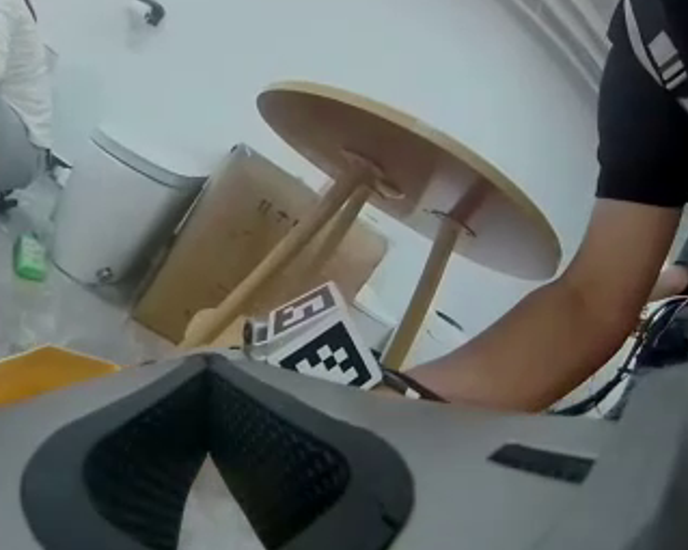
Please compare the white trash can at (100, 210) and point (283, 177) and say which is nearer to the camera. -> The white trash can at (100, 210).
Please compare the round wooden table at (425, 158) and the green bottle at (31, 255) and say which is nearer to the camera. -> The round wooden table.
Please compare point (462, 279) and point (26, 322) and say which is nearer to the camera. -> Point (26, 322).
